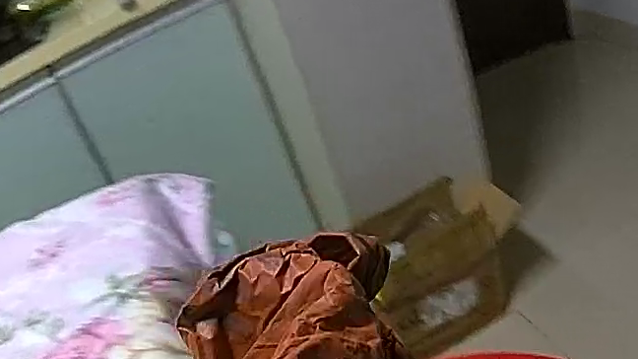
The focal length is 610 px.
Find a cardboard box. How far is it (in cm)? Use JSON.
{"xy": [446, 288], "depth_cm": 109.8}
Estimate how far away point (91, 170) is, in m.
1.21
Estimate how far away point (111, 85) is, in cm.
114.9
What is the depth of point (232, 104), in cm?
125.7
